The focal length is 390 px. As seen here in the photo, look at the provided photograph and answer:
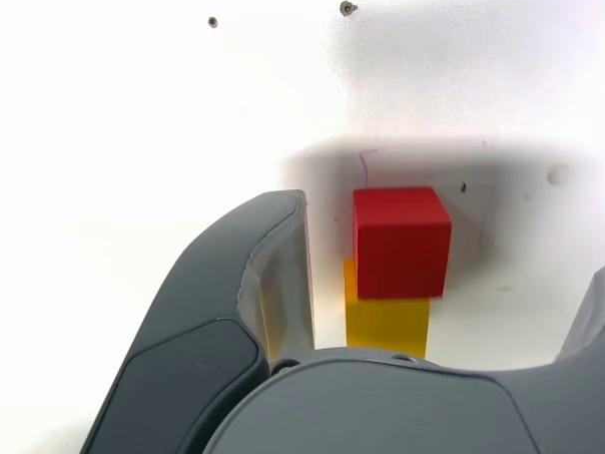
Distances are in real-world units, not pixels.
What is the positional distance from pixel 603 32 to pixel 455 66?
0.060 m

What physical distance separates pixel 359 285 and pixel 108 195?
142mm

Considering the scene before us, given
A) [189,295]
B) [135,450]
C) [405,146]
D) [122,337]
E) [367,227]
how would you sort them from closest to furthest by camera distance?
[135,450], [189,295], [367,227], [405,146], [122,337]

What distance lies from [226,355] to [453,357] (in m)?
0.223

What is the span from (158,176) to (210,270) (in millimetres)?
135

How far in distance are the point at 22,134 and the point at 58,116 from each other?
0.024 metres

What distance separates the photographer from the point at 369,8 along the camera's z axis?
0.165 m

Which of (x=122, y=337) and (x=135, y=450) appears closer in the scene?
(x=135, y=450)

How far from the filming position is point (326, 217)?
0.692 feet

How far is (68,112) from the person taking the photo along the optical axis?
19.2cm

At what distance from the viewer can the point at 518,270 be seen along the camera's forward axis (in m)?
0.220

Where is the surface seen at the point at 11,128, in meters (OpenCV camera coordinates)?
(-0.149, -0.050, 0.197)

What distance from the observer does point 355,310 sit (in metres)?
0.195

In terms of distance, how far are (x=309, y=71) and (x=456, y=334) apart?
0.585 feet

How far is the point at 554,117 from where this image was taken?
181mm

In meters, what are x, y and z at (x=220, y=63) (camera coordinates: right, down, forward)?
(-0.037, -0.075, 0.178)

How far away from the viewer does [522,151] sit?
0.190 metres

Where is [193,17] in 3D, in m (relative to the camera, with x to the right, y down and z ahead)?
(-0.048, -0.092, 0.170)

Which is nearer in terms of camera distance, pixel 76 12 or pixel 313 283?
pixel 76 12

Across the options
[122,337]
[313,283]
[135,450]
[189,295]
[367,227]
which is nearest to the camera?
[135,450]

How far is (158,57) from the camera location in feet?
0.585

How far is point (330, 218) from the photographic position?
21.1 centimetres

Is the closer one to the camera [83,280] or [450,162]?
[450,162]
